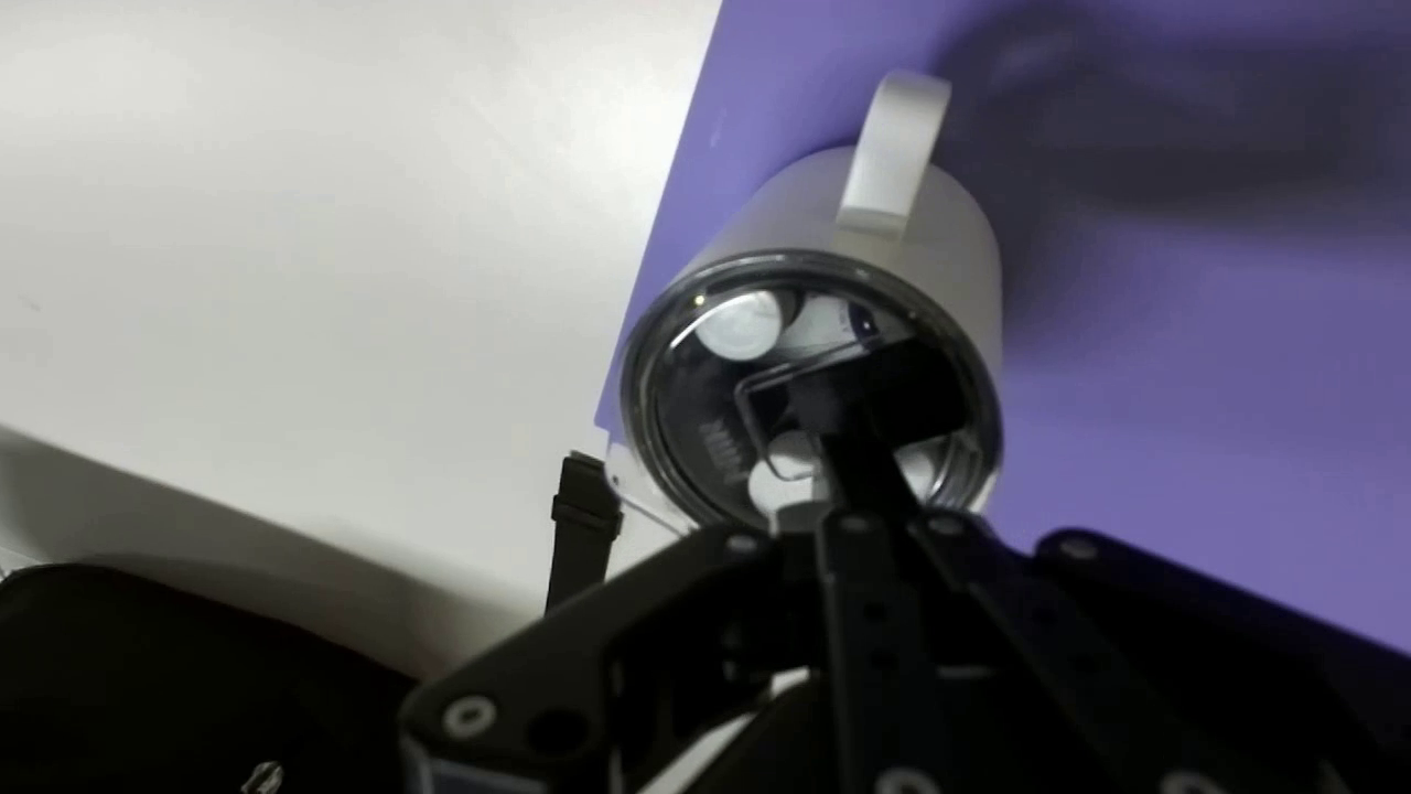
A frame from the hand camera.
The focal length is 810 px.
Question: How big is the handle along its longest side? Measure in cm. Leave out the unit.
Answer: 3.4

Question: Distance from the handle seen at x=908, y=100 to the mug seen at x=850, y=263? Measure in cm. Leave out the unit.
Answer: 3.6

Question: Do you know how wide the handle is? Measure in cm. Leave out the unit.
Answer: 1.4

